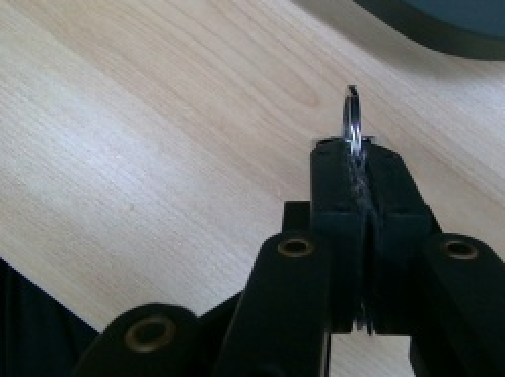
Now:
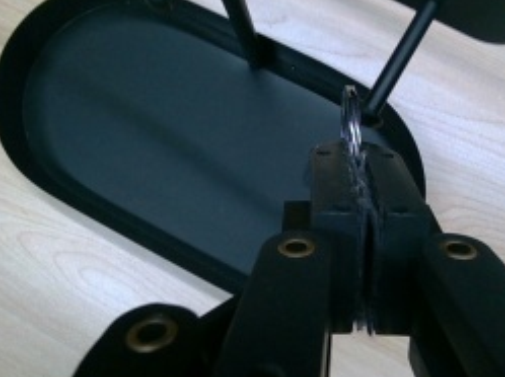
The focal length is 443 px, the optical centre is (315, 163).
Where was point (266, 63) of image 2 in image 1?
out of view
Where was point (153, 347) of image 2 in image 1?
on the gripper
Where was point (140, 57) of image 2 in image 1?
out of view
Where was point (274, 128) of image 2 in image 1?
out of view
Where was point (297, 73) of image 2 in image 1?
out of view
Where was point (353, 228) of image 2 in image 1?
on the gripper
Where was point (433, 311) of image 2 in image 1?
on the gripper
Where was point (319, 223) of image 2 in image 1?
on the gripper
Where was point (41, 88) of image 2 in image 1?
out of view
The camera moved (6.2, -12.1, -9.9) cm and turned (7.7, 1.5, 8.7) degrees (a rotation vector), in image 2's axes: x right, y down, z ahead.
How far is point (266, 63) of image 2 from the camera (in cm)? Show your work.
Same point in image 1: out of view, so can't triangulate
Depth by eye: about 30.9 cm
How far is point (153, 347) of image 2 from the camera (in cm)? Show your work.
Same point in image 1: it moves with the camera, so can't triangulate
Depth by eye: about 5.6 cm
